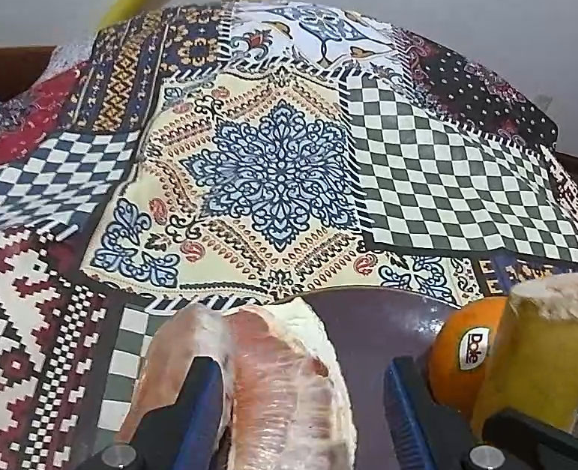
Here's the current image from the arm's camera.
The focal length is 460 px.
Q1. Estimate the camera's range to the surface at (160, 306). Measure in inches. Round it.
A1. 9in from the camera.

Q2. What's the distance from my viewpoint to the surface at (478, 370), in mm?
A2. Roughly 173mm from the viewpoint.

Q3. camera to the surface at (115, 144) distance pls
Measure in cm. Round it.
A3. Looks like 35cm.

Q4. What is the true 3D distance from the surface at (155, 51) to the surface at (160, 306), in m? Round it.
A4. It's about 0.30m.

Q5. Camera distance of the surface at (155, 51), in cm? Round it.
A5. It's about 43cm away.

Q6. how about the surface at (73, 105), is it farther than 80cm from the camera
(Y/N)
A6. N

